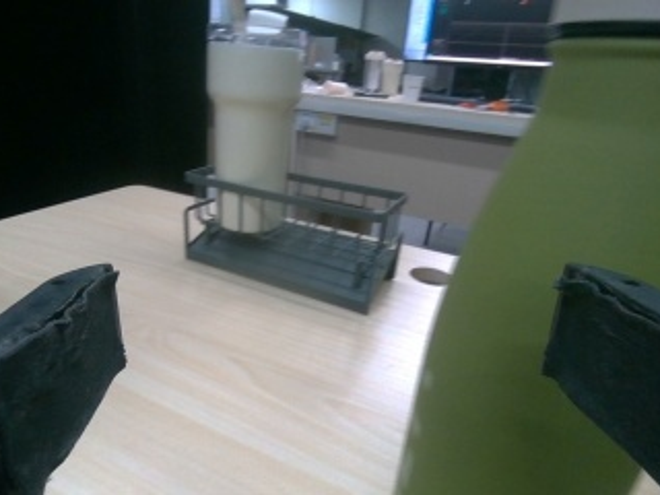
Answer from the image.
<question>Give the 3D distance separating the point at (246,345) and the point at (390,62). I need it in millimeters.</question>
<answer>Approx. 1784 mm</answer>
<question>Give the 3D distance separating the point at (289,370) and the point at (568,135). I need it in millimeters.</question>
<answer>Approx. 282 mm</answer>
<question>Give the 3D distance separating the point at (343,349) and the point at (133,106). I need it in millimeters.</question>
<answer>Approx. 1515 mm</answer>
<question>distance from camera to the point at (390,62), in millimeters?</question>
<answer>Approx. 1909 mm</answer>
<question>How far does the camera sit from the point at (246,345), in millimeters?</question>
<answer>Approx. 378 mm</answer>
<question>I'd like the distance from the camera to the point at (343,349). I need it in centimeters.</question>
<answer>Approx. 38.9 cm</answer>
